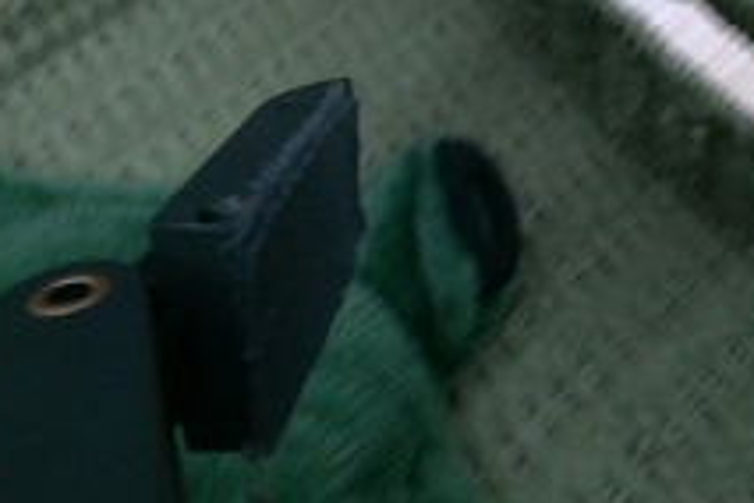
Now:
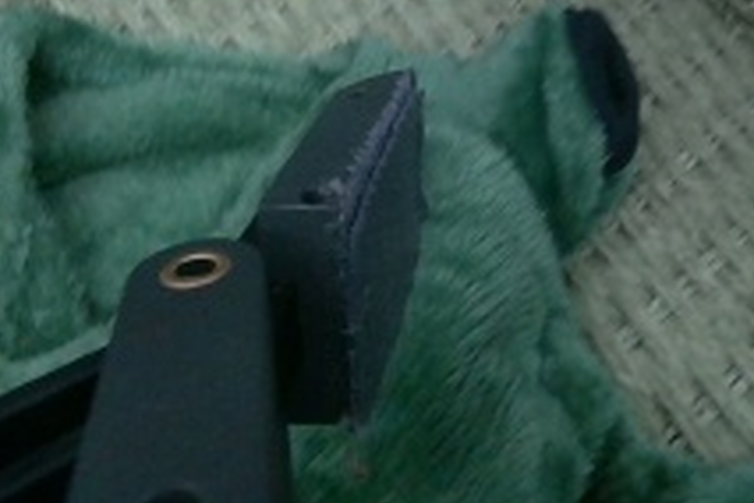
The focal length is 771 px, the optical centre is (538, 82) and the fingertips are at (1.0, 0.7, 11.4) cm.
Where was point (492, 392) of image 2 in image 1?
out of view
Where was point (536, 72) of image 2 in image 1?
[406, 208]
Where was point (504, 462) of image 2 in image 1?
out of view
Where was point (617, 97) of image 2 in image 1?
[496, 217]
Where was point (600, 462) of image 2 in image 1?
out of view
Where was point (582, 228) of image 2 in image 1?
[461, 351]
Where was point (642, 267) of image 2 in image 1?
[526, 382]
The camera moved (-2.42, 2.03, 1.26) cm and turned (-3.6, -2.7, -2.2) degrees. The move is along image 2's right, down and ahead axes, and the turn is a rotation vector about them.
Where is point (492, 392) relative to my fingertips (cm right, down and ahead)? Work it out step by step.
In image 1: out of view, so can't triangulate
Depth ≈ 15.2 cm
Right of the camera = (x − centre x) × depth / focal length = (492 − 538) × 15.2 / 771 = -0.9 cm
Down from the camera = (y − centre y) × depth / focal length = (392 − 82) × 15.2 / 771 = 6.1 cm
From the fingertips = (right, down, depth) − fingertips = (-0.9, 6.1, 15.2) − (1.0, 0.7, 11.4) = (-1.9, 5.4, 3.8) cm
Would the fingertips close on that exact spot? no
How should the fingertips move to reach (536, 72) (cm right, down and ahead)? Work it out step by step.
In image 1: (406, 208)
Lens distortion: small
Without the rotation = (406, 208) rotated by (3.6, 2.7, 2.2) degrees = (440, 154)
Disparity in x = 440 − 536 = -96 px
Pixels from centre = 440 − 538 = -98 px
Depth = (focal length × move right − pixels from centre × move ahead) / disparity = (771 × (-2.42) − (-98) × 1.26) / (-96) = (-1865.82 − (-123.48)) / (-96) = -1742.34 / (-96) = 18.1 cm
Right of the camera = (x − centre x) × depth / focal length = (536 − 538) × 18.1 / 771 = 0.0 cm
Down from the camera = (y − centre y) × depth / focal length = (72 − 82) × 18.1 / 771 = -0.2 cm
From the fingertips = (right, down, depth) − fingertips = (0.0, -0.2, 18.1) − (1.0, 0.7, 11.4) = (-1.0, -0.9, 6.7) cm
Would the fingertips close on that exact spot? no
